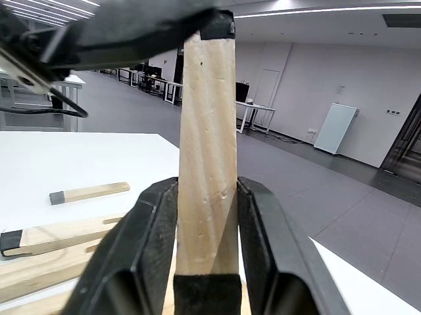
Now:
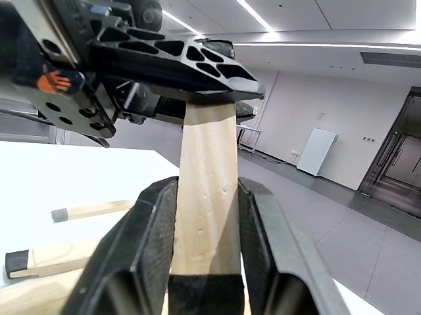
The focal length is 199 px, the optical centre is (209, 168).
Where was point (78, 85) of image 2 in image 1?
moved
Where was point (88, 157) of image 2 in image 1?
[91, 143]
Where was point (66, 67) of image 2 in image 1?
moved
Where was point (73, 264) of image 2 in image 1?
[65, 242]
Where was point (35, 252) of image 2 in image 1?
[28, 232]
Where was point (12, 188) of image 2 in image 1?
[14, 175]
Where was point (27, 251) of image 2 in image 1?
[20, 231]
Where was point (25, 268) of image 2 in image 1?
[18, 247]
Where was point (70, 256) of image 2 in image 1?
[62, 235]
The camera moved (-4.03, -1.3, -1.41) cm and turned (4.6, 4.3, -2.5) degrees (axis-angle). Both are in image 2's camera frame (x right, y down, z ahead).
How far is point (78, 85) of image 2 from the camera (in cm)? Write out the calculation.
Match in image 1: it moved, so can't triangulate
Depth: about 8.7 cm
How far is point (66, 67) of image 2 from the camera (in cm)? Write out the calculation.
Match in image 1: it moved, so can't triangulate
Depth: about 8.7 cm
